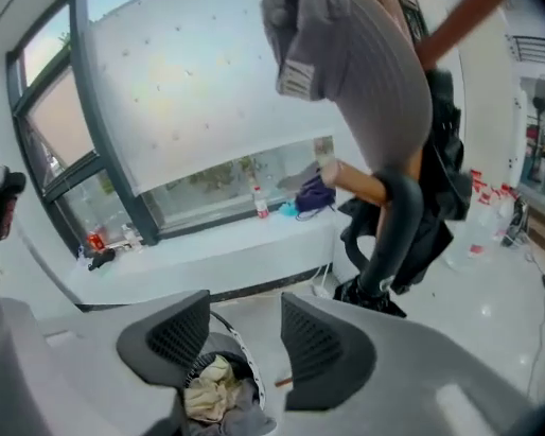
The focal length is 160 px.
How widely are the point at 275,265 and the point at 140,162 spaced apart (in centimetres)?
104.8

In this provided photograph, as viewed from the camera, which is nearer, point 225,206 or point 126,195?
point 126,195

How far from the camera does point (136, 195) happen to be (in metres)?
0.824

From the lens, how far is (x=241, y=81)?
712 millimetres

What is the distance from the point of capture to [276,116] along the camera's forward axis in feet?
2.797

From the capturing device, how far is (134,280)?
29.40 inches

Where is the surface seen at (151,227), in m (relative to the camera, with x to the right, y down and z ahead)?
(-0.846, 0.072, 0.931)

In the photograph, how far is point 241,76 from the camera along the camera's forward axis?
0.700 m

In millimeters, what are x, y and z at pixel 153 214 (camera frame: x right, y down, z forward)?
(-878, -21, 990)

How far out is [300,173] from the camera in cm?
117.5

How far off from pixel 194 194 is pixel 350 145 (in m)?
0.986

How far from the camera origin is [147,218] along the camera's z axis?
918 mm

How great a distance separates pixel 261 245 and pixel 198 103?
0.859m

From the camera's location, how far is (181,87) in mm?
642

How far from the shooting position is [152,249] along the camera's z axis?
2.935 ft

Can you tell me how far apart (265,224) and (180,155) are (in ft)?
2.175

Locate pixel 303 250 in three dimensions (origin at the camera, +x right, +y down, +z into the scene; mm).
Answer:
(178, 185, 899)

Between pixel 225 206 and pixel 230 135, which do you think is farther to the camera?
pixel 225 206

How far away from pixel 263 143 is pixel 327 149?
515 millimetres

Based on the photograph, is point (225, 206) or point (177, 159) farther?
point (225, 206)

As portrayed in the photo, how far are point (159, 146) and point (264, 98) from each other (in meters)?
0.684
